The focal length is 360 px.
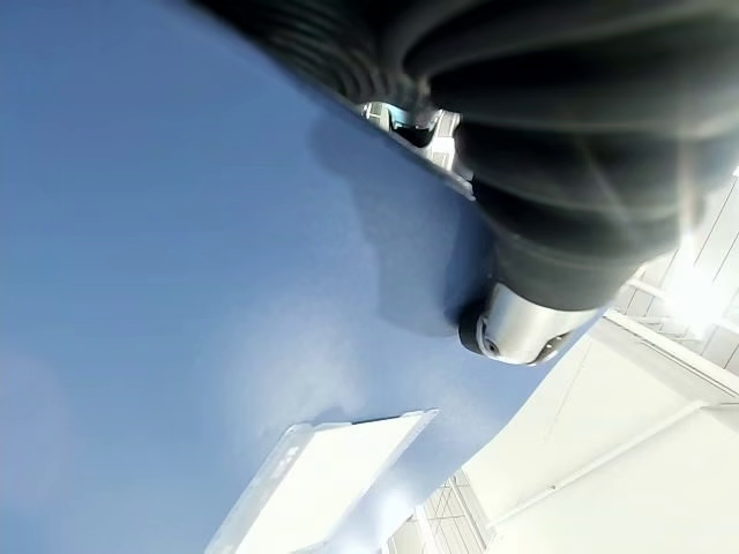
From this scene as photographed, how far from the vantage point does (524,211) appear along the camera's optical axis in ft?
0.220

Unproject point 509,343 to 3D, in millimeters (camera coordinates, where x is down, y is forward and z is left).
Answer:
(13, 97, -36)

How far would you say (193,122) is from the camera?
0.064 m

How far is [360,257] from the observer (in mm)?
89

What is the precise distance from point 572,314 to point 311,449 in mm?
93

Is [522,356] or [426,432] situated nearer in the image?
[522,356]

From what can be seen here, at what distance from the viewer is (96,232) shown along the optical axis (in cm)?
6.6

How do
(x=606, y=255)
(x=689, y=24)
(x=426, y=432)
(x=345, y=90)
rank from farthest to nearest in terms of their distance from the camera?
(x=426, y=432)
(x=345, y=90)
(x=606, y=255)
(x=689, y=24)

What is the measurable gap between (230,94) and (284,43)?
0.015 meters

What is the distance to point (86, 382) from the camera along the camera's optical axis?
3.16 inches

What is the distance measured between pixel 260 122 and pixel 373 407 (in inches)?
3.74

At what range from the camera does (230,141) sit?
67 millimetres

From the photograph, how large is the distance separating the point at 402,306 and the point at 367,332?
0.013 meters

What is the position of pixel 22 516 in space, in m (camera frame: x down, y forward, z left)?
(0.058, 0.094, 0.093)

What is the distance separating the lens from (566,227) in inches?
2.43

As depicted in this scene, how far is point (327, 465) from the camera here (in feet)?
0.442

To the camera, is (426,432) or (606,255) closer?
(606,255)
